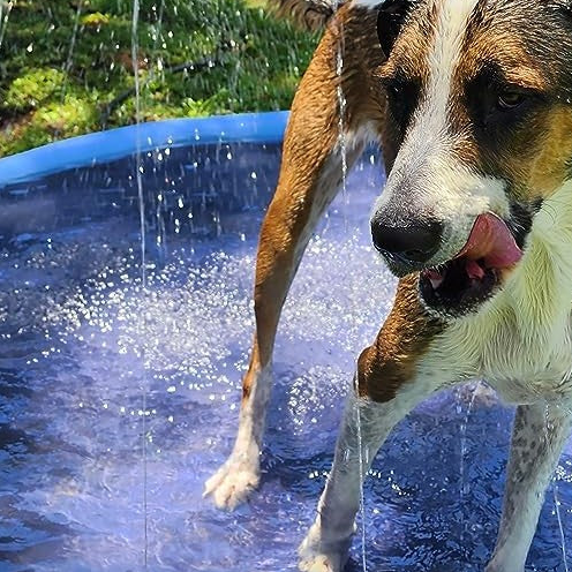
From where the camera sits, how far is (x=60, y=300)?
175 inches

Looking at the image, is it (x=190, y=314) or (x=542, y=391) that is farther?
(x=190, y=314)

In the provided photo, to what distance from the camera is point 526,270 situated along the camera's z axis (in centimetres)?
255

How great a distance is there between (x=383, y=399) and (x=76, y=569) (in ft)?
3.06

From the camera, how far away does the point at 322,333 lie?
173 inches

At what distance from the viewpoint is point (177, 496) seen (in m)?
3.48

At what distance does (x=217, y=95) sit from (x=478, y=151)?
428cm

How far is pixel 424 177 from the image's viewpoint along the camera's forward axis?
83.3 inches

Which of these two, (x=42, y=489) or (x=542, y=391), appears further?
(x=42, y=489)

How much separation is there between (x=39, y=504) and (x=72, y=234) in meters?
1.65

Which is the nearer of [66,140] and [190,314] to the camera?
[190,314]

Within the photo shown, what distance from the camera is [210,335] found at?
4.29 m

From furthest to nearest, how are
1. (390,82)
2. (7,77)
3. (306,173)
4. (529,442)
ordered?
(7,77) → (306,173) → (529,442) → (390,82)

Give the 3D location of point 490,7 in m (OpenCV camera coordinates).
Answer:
(0.38, -0.51, 2.23)

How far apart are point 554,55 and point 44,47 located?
5.17 m

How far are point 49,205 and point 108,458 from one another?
1.66 meters

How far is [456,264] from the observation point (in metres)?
2.25

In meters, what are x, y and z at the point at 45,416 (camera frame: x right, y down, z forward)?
(-0.71, 0.38, 3.80)

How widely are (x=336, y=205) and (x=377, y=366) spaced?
8.26 feet

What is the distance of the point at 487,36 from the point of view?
2196 mm

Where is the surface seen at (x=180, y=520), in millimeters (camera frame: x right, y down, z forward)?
(-276, 614, 3384)

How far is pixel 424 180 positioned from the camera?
2.11m

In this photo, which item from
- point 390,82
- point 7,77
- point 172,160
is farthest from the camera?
point 7,77
